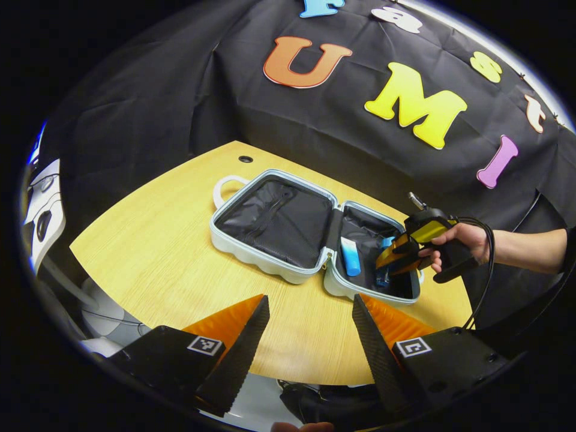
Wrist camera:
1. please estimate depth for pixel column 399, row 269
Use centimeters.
Somewhere near 31.1 cm.
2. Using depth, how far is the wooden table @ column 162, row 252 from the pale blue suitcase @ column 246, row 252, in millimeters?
Looks like 158 mm.
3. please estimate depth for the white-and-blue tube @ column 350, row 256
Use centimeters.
The white-and-blue tube @ column 350, row 256 sits about 38.0 cm away.
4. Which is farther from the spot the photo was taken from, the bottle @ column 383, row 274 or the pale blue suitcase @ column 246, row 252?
The farther one is the bottle.
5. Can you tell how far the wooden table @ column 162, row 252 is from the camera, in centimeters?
The depth is 27.5 cm.
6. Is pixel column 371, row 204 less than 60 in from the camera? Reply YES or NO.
YES
